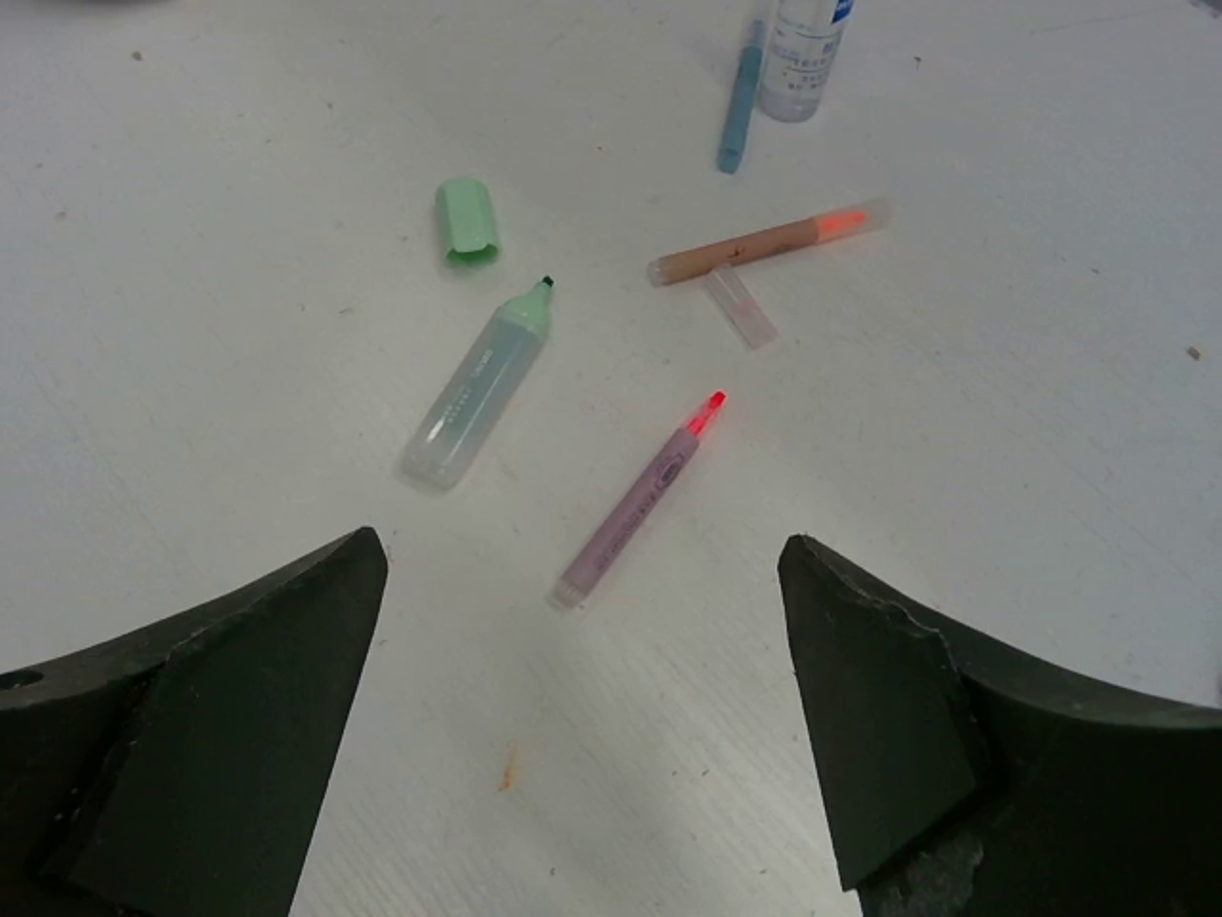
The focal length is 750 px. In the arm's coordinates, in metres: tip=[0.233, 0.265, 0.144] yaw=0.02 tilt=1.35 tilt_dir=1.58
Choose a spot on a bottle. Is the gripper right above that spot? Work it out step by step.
Bottle: pixel (802, 46)
Where the gripper would land: (578, 679)
Error right in the image ≈ 0.097 m
Error up in the image ≈ 0.276 m
Image right, in the arm's axes = (cos(yaw), sin(yaw)) = (cos(0.02), sin(0.02)) = (1.000, 0.020)
Image up, in the arm's axes = (-sin(yaw), cos(yaw)) = (-0.020, 1.000)
Move = error right × image right + error up × image up = 0.097 × (1.000, 0.020) + 0.276 × (-0.020, 1.000) = (0.091, 0.278) m
New position = tip + move = (0.233, 0.265) + (0.091, 0.278) = (0.324, 0.543) m
Length of the move = √(0.091² + 0.278²) = 0.293 m
Lined up (within 0.02 m)? 0.293 ≥ 0.02, so no
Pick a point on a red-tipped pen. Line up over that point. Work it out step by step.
Red-tipped pen: pixel (640, 501)
Where the gripper would land: (578, 679)
Error right in the image ≈ 0.022 m
Error up in the image ≈ 0.065 m
Image right, in the arm's axes = (cos(yaw), sin(yaw)) = (cos(0.02), sin(0.02)) = (1.000, 0.020)
Image up, in the arm's axes = (-sin(yaw), cos(yaw)) = (-0.020, 1.000)
Move = error right × image right + error up × image up = 0.022 × (1.000, 0.020) + 0.065 × (-0.020, 1.000) = (0.021, 0.065) m
New position = tip + move = (0.233, 0.265) + (0.021, 0.065) = (0.254, 0.330) m
Length of the move = √(0.021² + 0.065²) = 0.068 m
Lined up before the move (within 0.02 m)? 0.068 ≥ 0.02, so no
